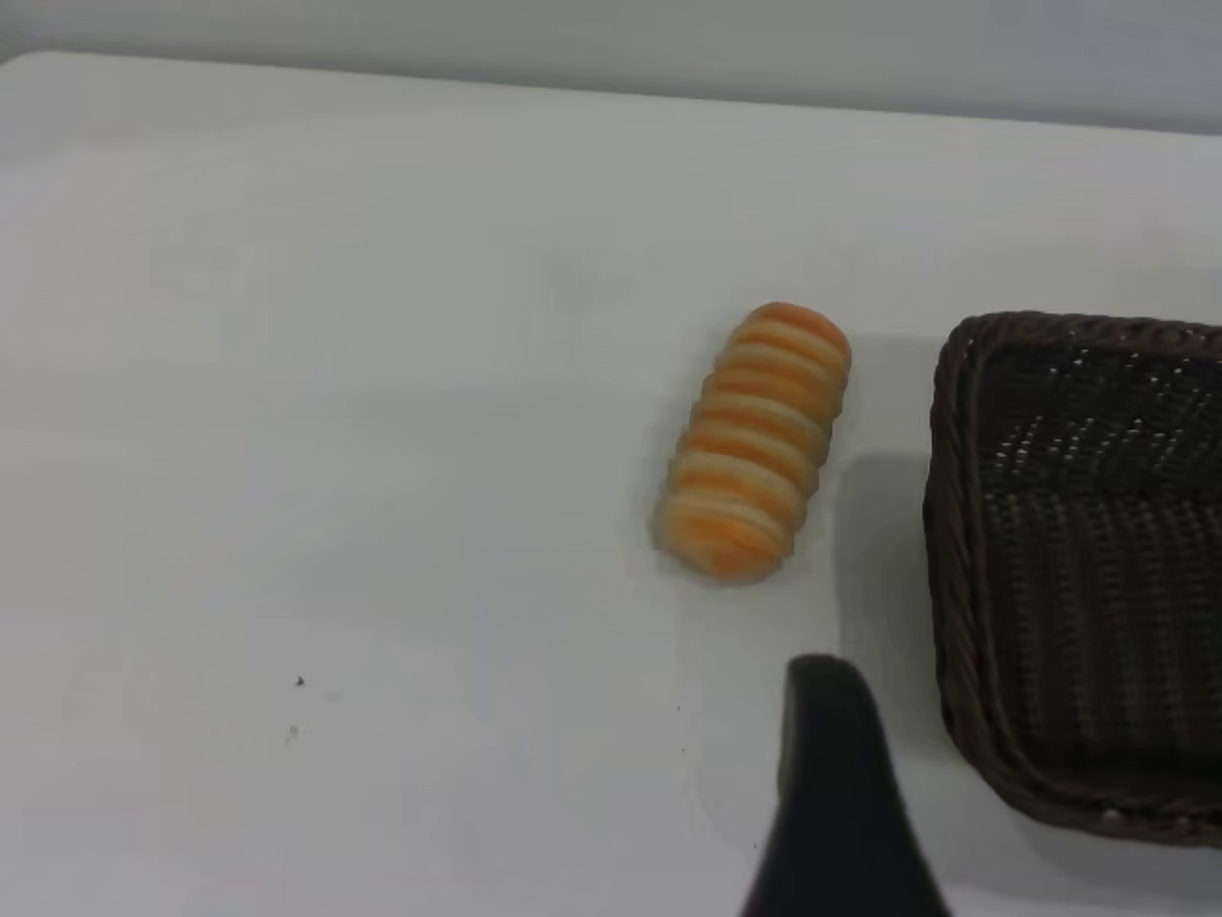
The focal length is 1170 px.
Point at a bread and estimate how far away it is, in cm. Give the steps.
Location: (751, 444)
Edge pixels: (687, 420), (823, 465)
Size in the image = sqrt((823 - 687)^2 + (465 - 420)^2) = 143 px
True size ≈ 6.5 cm
Depth = focal length * true size / size in the image = 1170 * 6.5 / 143 = 53.2 cm
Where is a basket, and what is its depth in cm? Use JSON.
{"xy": [1089, 574], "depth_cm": 52.8}
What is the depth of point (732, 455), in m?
0.51
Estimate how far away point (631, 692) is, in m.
0.49
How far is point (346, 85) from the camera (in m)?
0.67
